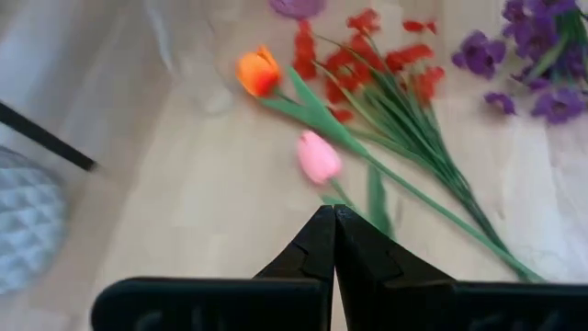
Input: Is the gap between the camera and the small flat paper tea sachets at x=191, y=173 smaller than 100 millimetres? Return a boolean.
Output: I don't see any small flat paper tea sachets in this image.
Input: At which pixel can you see a pink bloom, and how far away, in millimeters?
Output: x=318, y=156, 244 millimetres
